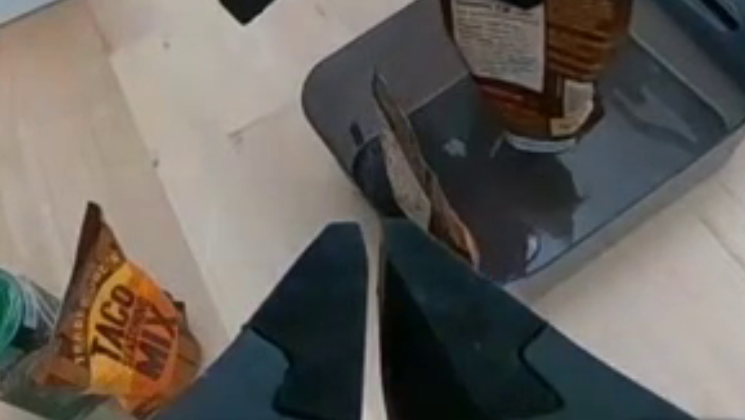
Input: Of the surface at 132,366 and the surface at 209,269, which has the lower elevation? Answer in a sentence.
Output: It's the surface at 209,269.
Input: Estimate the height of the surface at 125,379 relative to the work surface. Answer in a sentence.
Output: It's 5.8cm up.
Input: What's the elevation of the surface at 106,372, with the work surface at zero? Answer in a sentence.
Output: Its height is 7.2cm.
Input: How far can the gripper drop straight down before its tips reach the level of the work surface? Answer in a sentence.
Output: The drop is 31.2cm.
